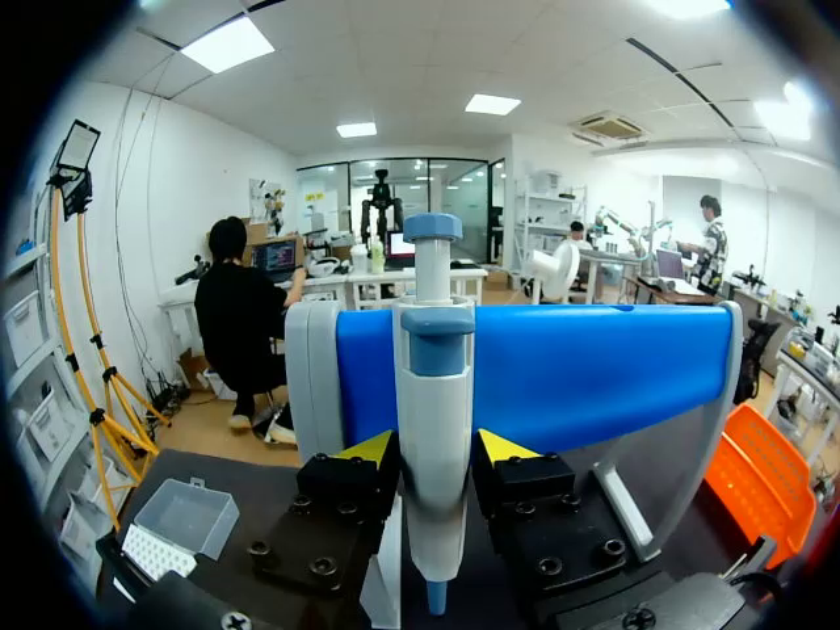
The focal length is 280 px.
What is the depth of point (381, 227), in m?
2.695
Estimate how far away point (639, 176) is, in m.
3.882
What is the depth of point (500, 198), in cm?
511.4
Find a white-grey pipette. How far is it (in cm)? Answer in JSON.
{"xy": [435, 395], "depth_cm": 7.6}
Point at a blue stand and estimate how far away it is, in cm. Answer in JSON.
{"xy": [576, 374], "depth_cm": 10.9}
